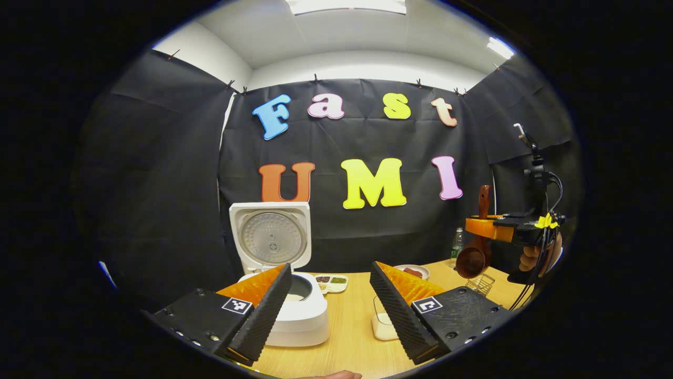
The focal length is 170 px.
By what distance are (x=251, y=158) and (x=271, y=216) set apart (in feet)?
2.11

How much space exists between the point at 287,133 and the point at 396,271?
101.0 centimetres

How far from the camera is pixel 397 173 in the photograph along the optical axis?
89.9cm

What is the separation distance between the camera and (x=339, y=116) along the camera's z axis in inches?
37.01

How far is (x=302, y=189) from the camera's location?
90.6 centimetres

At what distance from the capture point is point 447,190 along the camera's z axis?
837mm

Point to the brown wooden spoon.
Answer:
(473, 258)

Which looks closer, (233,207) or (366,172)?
(233,207)

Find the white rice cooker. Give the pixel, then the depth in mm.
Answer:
(294,310), 232 mm

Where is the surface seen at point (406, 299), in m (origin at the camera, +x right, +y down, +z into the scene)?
(0.044, 0.075, 0.077)

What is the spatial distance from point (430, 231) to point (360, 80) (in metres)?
1.24

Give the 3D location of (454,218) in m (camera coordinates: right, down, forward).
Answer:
(0.718, 0.177, 0.825)

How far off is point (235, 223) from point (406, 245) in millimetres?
840

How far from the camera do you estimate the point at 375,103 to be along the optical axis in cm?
94.1

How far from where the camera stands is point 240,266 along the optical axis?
2.817ft

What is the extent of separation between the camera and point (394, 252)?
84.2 cm

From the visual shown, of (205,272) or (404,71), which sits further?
(404,71)

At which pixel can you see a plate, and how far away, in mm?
[424,270], 630 mm

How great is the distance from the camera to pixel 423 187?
2.854 ft

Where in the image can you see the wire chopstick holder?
[480,284]

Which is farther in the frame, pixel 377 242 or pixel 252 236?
pixel 377 242
